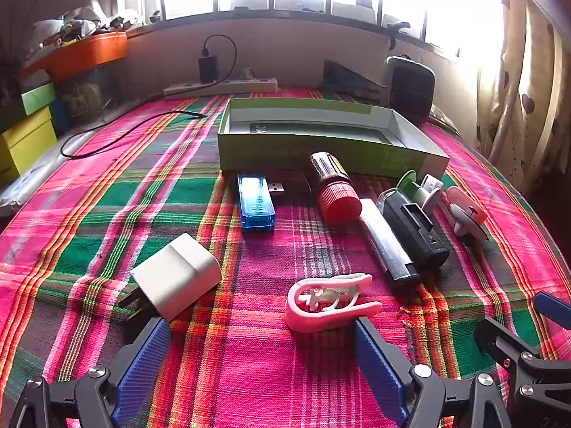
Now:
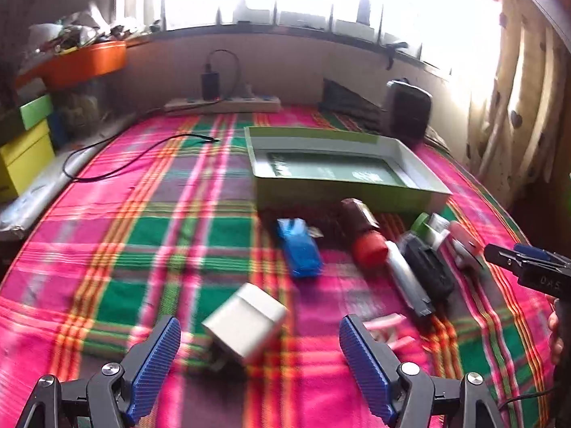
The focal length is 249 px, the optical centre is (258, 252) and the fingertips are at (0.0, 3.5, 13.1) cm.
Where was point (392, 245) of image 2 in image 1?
[368, 202]
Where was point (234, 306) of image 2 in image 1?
[162, 254]
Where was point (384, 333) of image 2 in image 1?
[340, 293]
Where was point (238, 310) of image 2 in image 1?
[166, 258]
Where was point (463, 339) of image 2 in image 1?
[459, 317]
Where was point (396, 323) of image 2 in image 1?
[360, 283]
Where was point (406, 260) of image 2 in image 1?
[385, 218]
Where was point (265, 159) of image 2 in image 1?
[247, 128]
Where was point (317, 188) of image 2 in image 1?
[284, 144]
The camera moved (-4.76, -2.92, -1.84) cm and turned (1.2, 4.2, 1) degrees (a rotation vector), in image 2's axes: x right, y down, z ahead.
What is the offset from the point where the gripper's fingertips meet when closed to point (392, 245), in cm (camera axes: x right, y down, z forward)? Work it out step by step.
Match in image 1: (368, 202)
Lens distortion: too large to triangulate
Depth by eye ~ 19.8 cm
Right of the camera ~ 11.8 cm
Down from the camera ~ -0.6 cm
Offset = (right, down, depth) - fingertips = (11.8, -0.6, 19.8) - (0.0, 3.5, 13.1) = (11.8, -4.1, 6.7) cm
Between the fingers? no
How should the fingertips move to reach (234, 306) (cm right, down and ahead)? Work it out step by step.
Match in image 1: (162, 254)
Lens distortion: small
With the camera's turn undone = (162, 254) rotated by (-1.2, -4.2, -1) degrees = (140, 261)
Disparity in x = 140 - 234 = -94 px
Pixels from centre = 140 - 258 = -118 px
Depth = (focal length * move right - pixels from centre * move ahead) / disparity = (249 * (-4.76) - (-118) * (-1.84)) / (-94) = (-1185.24 - 217.12) / (-94) = -1402.36 / (-94) = 14.9 cm
Right of the camera = (x - centre x) * depth / focal length = (234 - 258) * 14.9 / 249 = -1.4 cm
Down from the camera = (y - centre y) * depth / focal length = (306 - 252) * 14.9 / 249 = 3.2 cm
Offset = (right, down, depth) - fingertips = (-1.4, 3.2, 14.9) - (0.0, 3.5, 13.1) = (-1.4, -0.3, 1.8) cm
Between the fingers? no
